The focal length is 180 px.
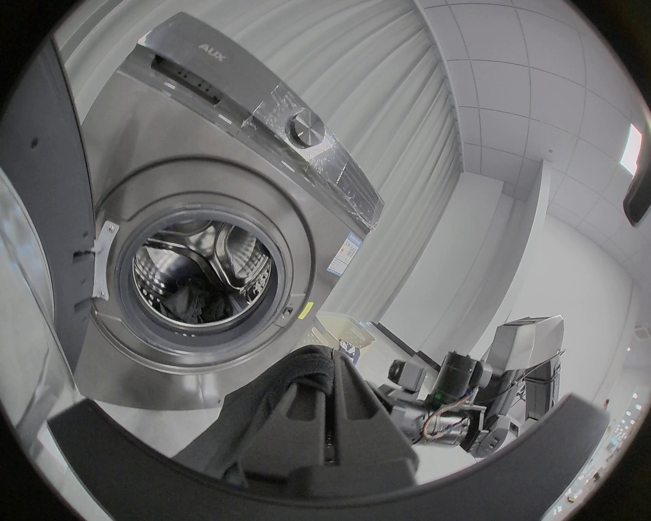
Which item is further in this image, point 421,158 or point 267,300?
point 421,158

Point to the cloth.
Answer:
(257, 407)

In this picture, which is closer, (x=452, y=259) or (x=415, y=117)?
(x=415, y=117)

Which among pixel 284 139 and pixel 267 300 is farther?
pixel 267 300

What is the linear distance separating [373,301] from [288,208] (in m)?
1.92

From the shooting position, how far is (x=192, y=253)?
46.2cm

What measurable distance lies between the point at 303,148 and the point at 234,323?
1.374ft

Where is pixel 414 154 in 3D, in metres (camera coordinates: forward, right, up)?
(1.267, 0.760, 0.907)

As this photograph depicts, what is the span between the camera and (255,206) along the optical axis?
269mm

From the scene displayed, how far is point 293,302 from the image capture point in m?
0.41

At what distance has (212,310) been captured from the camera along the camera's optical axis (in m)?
0.45

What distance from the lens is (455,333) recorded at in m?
1.92

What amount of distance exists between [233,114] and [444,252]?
8.879 feet

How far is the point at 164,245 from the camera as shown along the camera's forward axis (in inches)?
15.91

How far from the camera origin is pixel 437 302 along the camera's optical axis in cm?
209.8

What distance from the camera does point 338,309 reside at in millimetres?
1610

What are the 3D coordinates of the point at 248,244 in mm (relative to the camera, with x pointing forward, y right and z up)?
(585, -269, 55)

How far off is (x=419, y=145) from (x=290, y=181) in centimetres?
158.8
